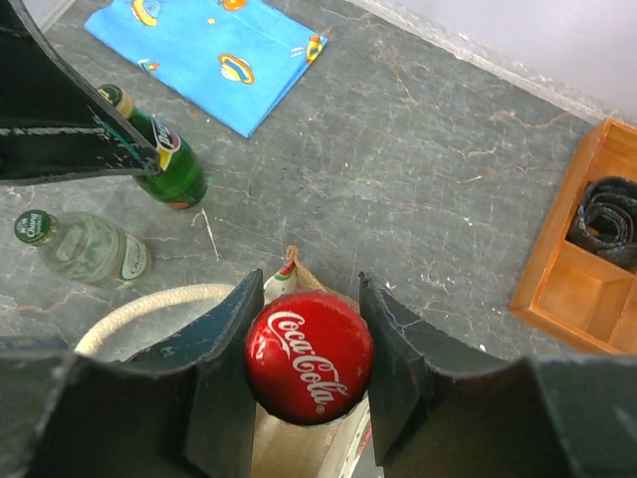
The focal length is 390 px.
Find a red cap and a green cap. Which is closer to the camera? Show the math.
Red cap: pixel (309, 346), depth ≈ 9.2 cm
Green cap: pixel (32, 226), depth ≈ 29.3 cm
Comparison: 9.2 < 29.3
Answer: red cap
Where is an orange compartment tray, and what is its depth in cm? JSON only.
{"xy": [575, 296], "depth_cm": 44.7}
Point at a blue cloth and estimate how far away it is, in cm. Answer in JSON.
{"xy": [233, 55], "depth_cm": 51.9}
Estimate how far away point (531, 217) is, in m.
0.474
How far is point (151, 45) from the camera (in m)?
0.525
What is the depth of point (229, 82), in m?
0.509
